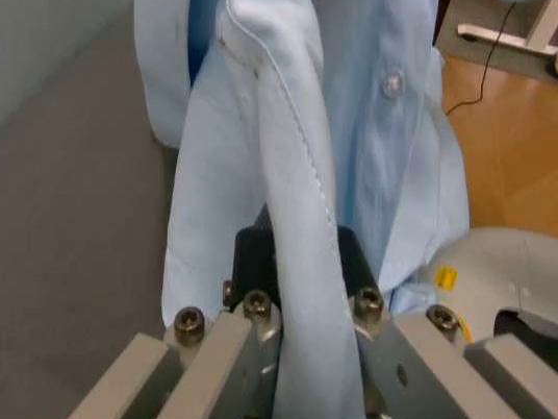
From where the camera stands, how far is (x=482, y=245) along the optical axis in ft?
2.137

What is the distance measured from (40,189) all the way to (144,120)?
14.1 centimetres

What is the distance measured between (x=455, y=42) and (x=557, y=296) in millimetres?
1303

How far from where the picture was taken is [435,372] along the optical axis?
0.071 m

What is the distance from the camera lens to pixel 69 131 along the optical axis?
0.434m

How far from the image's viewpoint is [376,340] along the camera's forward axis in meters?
0.089

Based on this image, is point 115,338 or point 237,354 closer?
point 237,354

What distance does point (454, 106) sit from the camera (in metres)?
1.366

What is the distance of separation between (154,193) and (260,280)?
0.307 m

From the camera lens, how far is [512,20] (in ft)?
5.767

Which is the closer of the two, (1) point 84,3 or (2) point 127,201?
(2) point 127,201

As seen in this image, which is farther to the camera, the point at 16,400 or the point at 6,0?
the point at 6,0

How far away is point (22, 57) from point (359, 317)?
626mm

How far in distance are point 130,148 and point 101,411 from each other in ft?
1.301

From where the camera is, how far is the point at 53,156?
0.405m

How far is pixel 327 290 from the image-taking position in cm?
9.4

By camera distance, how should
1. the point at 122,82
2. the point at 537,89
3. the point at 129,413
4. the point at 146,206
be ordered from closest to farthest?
the point at 129,413
the point at 146,206
the point at 122,82
the point at 537,89

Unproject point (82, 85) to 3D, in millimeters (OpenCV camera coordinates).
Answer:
(-301, -142, 500)

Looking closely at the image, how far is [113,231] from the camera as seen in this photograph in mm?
345

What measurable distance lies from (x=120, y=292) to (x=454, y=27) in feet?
6.177

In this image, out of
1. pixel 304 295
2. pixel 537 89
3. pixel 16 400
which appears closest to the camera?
pixel 304 295

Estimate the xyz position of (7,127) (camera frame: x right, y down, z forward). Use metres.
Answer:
(-0.385, -0.087, 0.454)

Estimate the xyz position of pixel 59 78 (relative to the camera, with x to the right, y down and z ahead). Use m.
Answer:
(-0.348, -0.156, 0.516)
